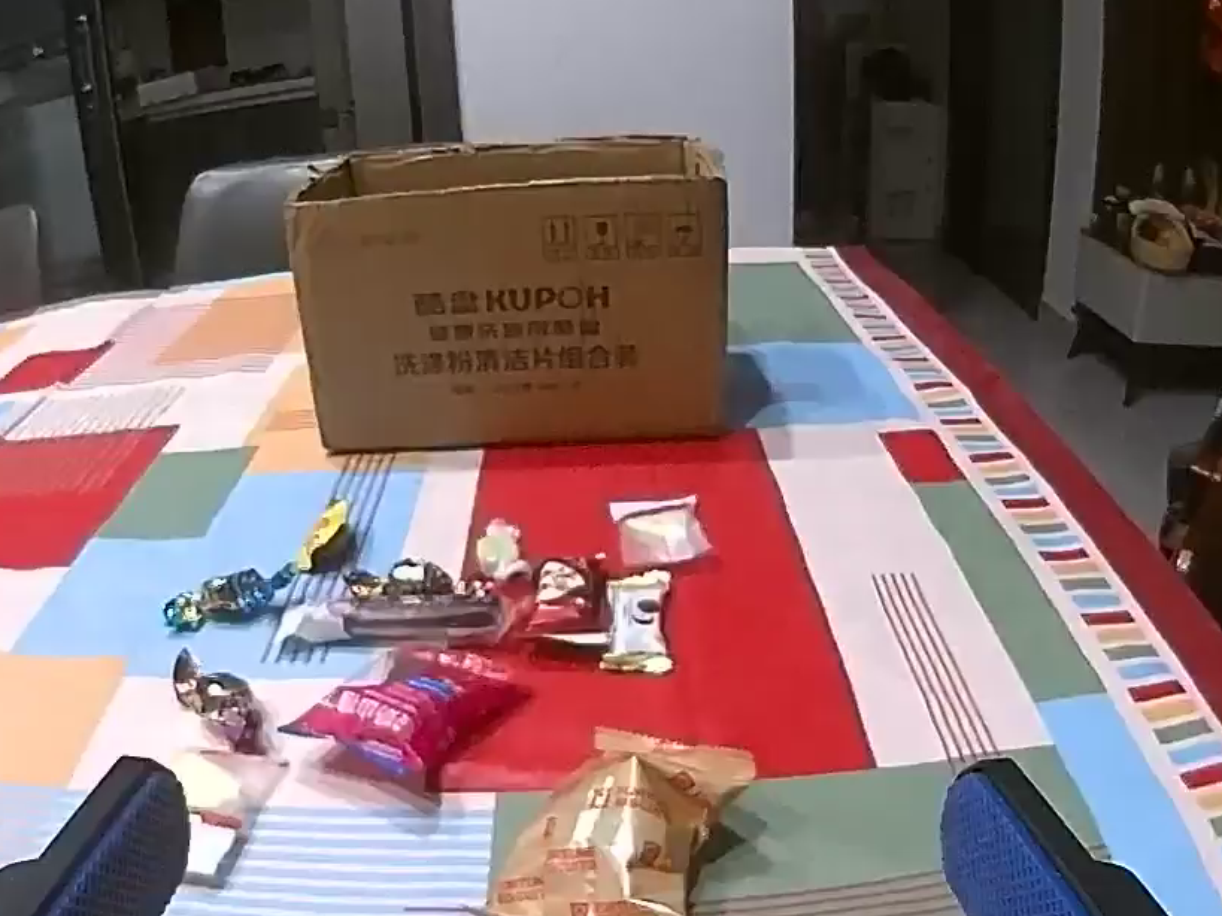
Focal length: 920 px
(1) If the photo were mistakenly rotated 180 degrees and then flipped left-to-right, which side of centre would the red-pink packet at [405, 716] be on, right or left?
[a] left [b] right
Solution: [a] left
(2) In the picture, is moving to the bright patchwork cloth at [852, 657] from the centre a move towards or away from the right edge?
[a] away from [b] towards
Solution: [b] towards
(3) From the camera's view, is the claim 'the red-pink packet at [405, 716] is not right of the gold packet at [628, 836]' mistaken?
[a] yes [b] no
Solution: [b] no
